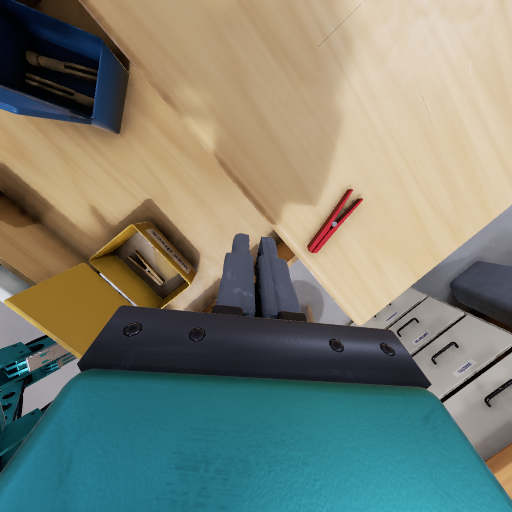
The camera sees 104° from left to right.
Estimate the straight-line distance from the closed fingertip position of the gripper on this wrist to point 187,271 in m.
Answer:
0.204

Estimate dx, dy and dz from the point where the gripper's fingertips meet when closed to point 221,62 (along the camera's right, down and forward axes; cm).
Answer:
(-2.5, -15.4, 1.0)

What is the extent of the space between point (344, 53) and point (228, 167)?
13.7cm

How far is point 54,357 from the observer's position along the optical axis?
48.7 cm

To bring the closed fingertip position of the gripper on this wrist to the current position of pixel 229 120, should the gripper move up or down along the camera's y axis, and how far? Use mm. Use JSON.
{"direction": "up", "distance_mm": 114}

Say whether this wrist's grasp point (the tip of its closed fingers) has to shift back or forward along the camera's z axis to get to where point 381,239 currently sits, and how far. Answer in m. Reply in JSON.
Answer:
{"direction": "forward", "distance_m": 0.064}

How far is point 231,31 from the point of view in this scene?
0.521ft

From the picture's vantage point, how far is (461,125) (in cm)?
19.7

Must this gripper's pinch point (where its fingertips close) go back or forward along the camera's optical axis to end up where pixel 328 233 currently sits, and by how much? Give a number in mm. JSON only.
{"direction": "forward", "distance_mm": 46}

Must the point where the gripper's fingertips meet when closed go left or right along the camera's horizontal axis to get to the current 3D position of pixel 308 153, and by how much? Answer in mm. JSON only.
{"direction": "right", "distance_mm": 52}

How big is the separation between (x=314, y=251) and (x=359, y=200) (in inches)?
2.59

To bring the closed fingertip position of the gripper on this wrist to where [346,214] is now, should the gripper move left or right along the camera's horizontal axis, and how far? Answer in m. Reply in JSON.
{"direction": "right", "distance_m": 0.092}

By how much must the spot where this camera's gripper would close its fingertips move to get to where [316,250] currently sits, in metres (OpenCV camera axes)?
(0.064, -0.002, 0.049)

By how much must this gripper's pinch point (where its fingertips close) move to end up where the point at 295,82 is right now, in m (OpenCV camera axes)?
(0.037, -0.146, 0.019)

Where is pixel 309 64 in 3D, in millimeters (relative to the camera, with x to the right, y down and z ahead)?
(46, -163, 170)

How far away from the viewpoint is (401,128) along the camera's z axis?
0.191 metres

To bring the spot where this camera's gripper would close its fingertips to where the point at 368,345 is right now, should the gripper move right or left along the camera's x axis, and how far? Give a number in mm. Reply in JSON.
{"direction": "right", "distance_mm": 40}

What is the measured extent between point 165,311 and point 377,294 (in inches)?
9.58

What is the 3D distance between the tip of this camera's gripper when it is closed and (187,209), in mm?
226

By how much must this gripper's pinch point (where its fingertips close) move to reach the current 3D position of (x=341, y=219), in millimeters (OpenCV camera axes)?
(88, -33, 45)
